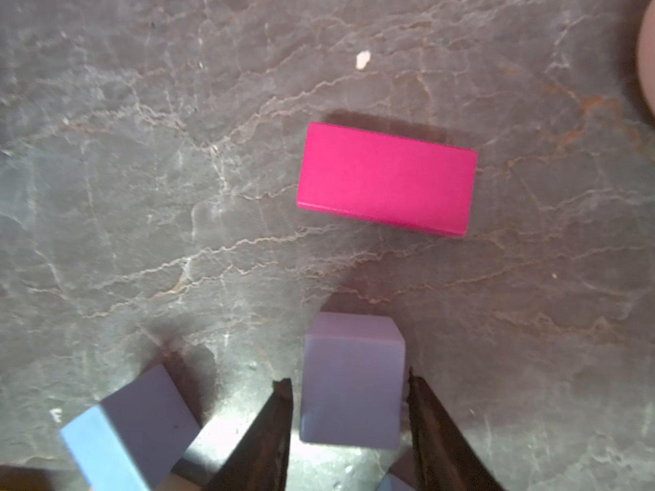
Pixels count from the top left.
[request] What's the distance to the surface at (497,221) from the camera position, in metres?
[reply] 0.106
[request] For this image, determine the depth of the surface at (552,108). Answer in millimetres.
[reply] 104
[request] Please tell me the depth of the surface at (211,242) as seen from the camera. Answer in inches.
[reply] 4.5
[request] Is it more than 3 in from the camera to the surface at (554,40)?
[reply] Yes.
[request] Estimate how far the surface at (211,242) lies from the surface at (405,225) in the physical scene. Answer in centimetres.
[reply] 7.7
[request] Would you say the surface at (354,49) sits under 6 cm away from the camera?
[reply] No.
